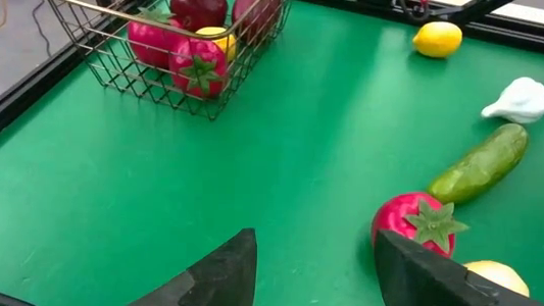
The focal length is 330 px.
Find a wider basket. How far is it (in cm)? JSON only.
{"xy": [187, 99], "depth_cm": 41.6}
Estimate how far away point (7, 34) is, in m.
1.907
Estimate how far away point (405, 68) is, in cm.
49.3
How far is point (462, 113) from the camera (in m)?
0.441
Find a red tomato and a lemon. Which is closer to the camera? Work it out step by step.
Red tomato: at (146, 37), depth ≈ 39.3 cm
Lemon: at (439, 38), depth ≈ 48.9 cm
Depths: 39.3 < 48.9
Answer: red tomato
